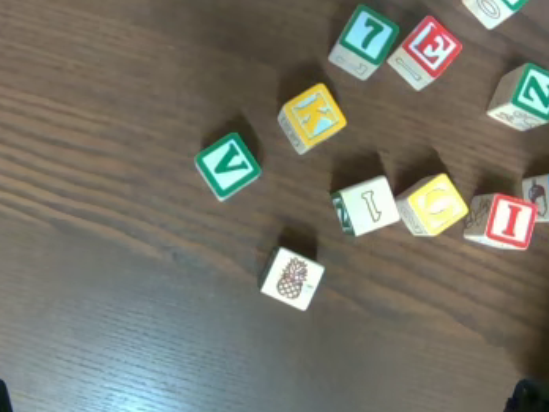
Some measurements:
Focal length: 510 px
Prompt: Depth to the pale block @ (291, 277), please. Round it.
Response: It's roughly 31 cm from the lens.

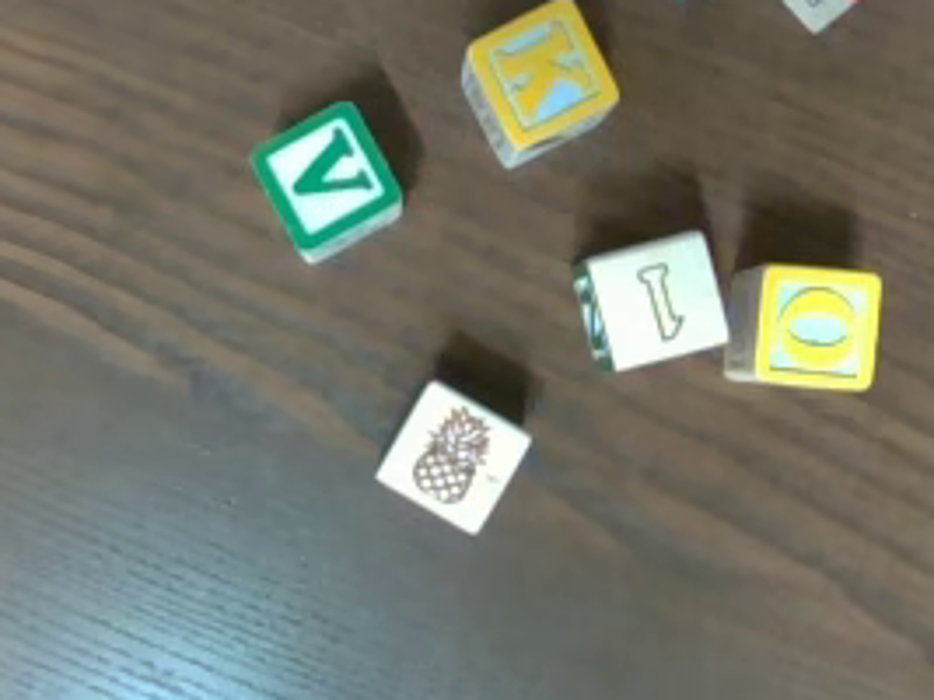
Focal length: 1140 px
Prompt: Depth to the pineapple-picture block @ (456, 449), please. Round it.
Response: It's roughly 29 cm from the lens.

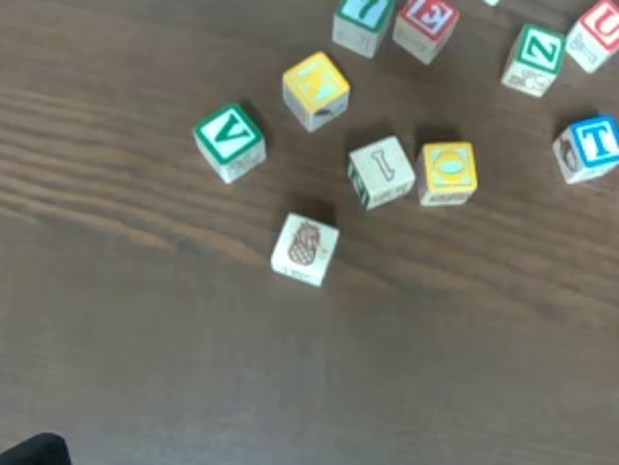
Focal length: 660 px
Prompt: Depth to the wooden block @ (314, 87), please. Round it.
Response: It's roughly 39 cm from the lens.

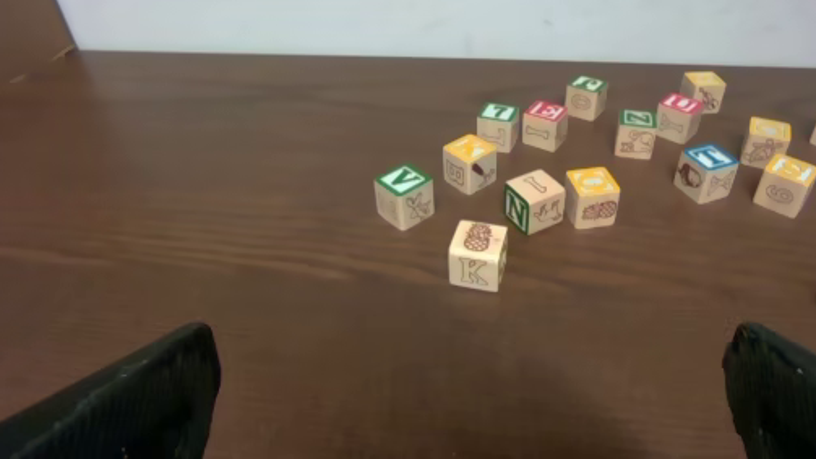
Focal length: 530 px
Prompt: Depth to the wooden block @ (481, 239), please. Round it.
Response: It's roughly 31 cm from the lens.

